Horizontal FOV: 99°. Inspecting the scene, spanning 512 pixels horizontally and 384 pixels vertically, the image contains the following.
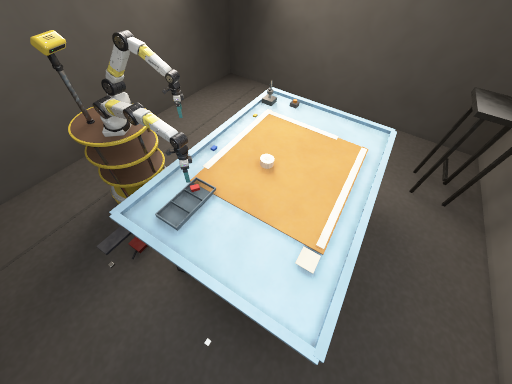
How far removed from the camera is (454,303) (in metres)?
1.88

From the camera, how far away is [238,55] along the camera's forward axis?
13.443 ft

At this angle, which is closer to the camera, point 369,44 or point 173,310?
point 173,310

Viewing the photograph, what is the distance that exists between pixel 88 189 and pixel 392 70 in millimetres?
4142

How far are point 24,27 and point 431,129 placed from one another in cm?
478.8

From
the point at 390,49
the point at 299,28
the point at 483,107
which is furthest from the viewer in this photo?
the point at 299,28

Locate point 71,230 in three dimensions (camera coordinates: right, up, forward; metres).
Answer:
(-1.758, -0.367, 2.078)

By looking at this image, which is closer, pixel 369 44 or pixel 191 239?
pixel 191 239

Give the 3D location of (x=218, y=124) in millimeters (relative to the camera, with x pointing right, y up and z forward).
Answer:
(-566, 1019, 3290)

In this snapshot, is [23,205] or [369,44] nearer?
[23,205]

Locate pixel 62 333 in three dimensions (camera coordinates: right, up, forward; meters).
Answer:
(-1.400, -1.024, 1.577)

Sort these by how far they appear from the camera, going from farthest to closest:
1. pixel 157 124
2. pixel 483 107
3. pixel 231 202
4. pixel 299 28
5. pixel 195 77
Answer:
pixel 195 77 → pixel 299 28 → pixel 483 107 → pixel 231 202 → pixel 157 124

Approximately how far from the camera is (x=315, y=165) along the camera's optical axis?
68.59 inches

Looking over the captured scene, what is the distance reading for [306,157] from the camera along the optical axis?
5.892 feet

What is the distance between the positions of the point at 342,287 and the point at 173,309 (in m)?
1.31

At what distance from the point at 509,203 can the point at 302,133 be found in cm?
228.7

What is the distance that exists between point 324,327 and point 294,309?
153 mm

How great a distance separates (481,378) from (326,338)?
156.8 centimetres

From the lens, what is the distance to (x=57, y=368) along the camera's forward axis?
145.7 cm

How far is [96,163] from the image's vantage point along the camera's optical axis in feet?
5.68

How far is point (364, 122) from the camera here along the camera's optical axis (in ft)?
7.05

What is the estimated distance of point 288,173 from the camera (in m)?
1.67

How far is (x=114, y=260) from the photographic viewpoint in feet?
6.32
